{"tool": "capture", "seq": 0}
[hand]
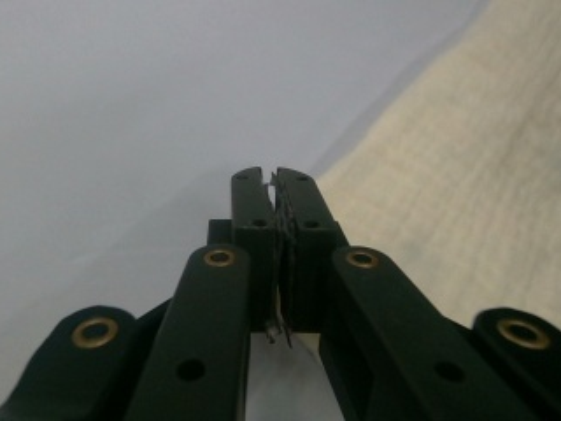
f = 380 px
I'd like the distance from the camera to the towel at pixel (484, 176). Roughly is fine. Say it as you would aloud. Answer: one hundred fifty-eight millimetres
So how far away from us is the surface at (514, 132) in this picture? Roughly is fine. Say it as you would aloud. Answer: one hundred seventy-seven millimetres
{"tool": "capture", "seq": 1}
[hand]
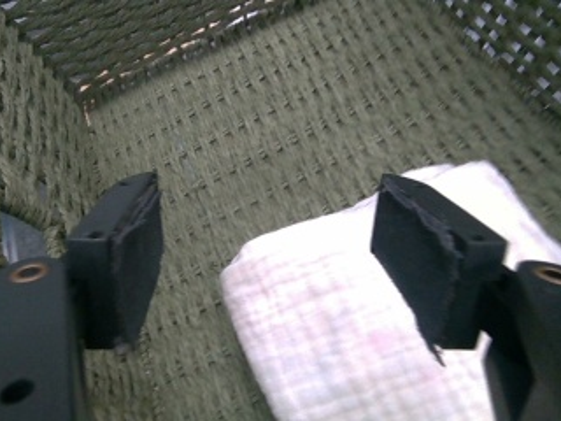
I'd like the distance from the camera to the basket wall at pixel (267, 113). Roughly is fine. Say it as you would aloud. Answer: two hundred forty-four millimetres
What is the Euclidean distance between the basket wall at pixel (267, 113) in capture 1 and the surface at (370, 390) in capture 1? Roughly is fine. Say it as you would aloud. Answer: one hundred sixty-seven millimetres
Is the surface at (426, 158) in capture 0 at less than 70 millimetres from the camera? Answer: no
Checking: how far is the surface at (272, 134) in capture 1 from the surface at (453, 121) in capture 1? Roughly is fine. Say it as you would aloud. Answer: one hundred three millimetres
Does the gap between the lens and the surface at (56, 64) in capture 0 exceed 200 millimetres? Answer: no
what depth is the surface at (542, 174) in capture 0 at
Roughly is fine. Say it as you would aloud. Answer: one hundred sixty-eight millimetres
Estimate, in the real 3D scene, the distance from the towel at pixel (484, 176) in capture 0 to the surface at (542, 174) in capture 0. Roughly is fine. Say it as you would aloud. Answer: twenty-nine millimetres
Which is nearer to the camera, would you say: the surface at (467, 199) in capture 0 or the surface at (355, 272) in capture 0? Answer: the surface at (355, 272) in capture 0
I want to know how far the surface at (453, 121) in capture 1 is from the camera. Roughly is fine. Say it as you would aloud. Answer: two hundred twenty-four millimetres
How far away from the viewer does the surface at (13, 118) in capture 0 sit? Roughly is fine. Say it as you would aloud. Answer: one hundred thirteen millimetres
